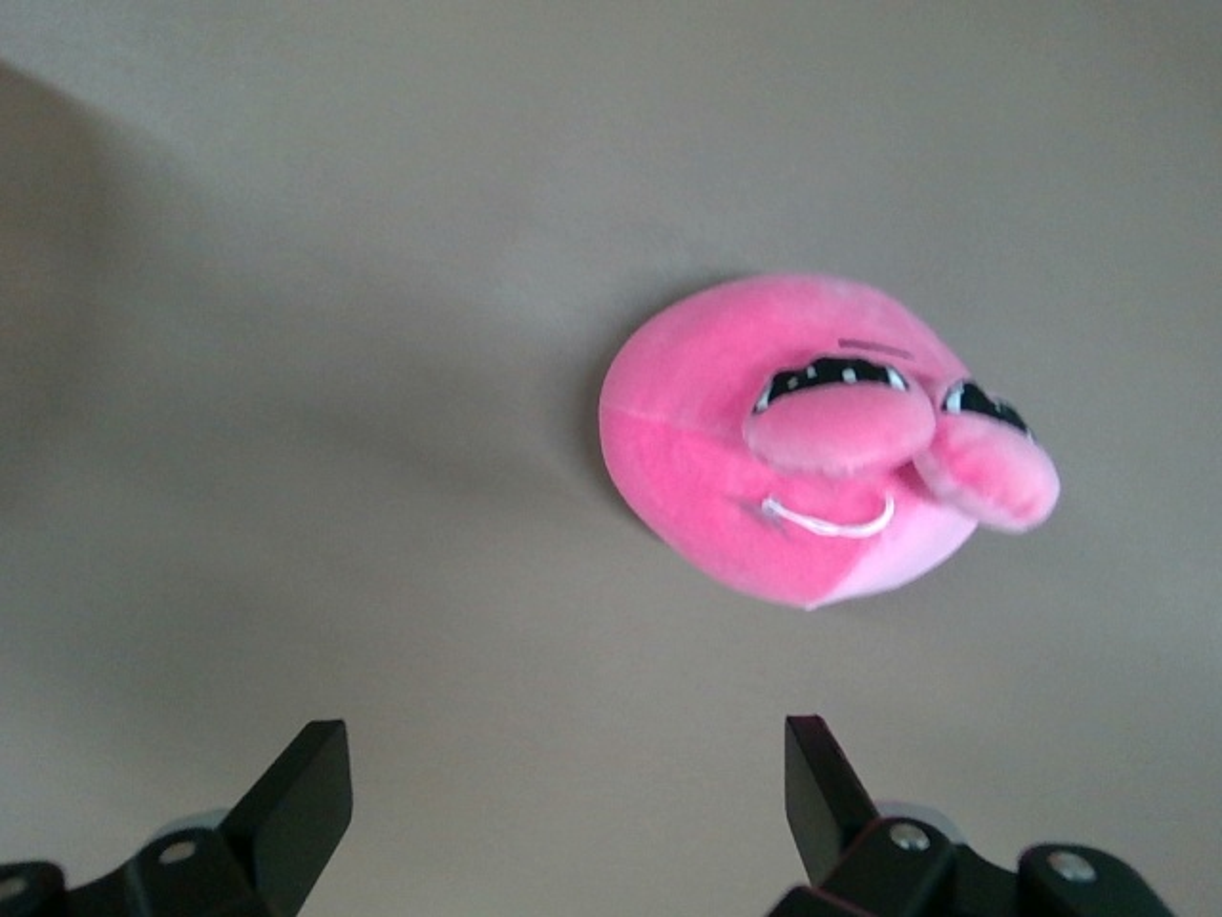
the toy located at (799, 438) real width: 6.4 in.
